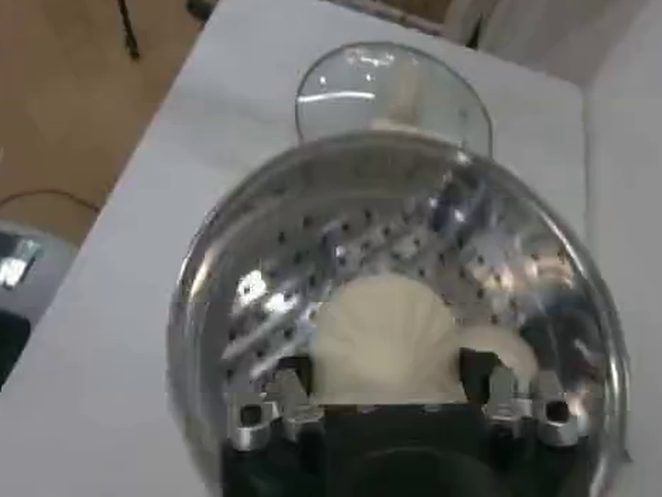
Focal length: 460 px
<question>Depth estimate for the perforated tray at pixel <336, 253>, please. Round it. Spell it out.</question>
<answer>Thirty-eight centimetres</answer>
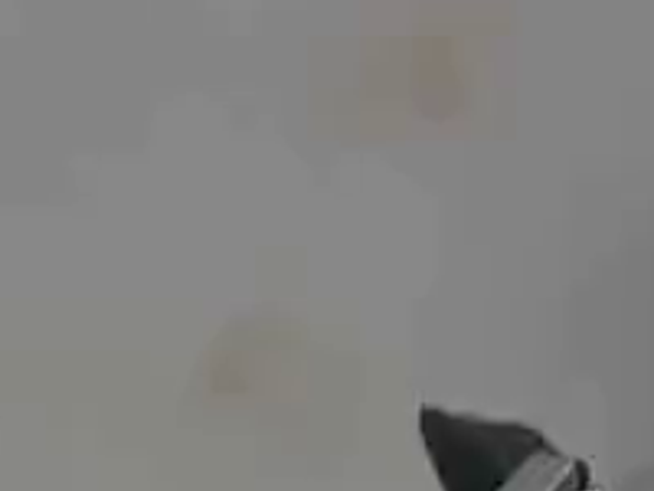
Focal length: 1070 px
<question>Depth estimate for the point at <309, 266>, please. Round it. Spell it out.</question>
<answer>Seventy-four centimetres</answer>
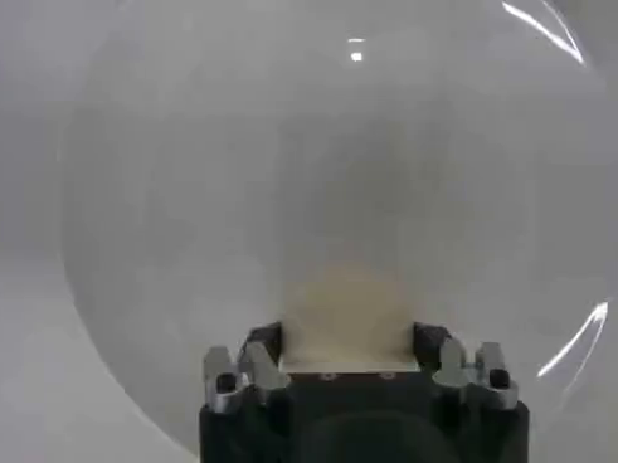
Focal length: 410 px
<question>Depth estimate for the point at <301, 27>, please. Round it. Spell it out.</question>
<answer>Twenty-three centimetres</answer>
